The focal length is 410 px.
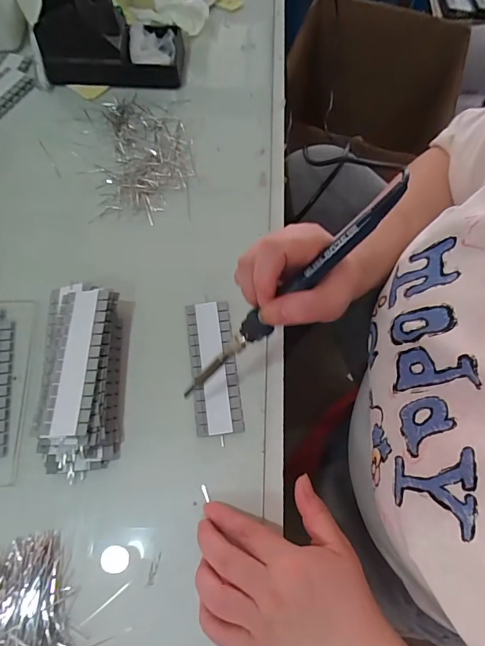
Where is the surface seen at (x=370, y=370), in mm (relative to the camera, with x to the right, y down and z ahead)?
(106, 41, 334)

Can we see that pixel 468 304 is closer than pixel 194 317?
Yes

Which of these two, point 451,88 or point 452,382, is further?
point 451,88

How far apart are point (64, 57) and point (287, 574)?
1.967 feet

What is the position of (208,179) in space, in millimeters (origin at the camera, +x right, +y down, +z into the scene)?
(-36, -155, 480)

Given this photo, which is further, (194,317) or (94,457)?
(194,317)

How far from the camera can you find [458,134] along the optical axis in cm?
37.5

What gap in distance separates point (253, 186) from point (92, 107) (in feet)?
0.73

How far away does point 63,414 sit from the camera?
1.043 feet

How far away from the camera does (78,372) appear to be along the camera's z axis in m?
0.33

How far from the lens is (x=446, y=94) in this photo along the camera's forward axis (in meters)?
1.22

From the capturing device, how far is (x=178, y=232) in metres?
0.46

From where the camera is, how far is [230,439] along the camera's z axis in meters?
0.34

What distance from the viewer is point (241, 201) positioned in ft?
1.53

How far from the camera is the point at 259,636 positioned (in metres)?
0.25

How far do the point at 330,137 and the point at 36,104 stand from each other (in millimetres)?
561

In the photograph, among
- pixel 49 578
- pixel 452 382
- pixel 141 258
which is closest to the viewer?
pixel 452 382

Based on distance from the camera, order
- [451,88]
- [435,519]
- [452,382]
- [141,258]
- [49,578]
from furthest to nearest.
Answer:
[451,88], [141,258], [49,578], [452,382], [435,519]

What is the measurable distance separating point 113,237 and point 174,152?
0.388ft

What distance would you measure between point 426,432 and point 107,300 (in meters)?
0.27

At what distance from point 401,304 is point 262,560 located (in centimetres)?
21.2

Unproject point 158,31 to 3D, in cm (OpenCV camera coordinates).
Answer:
(-10.3, -35.6, 56.4)

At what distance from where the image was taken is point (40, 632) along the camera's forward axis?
0.914ft
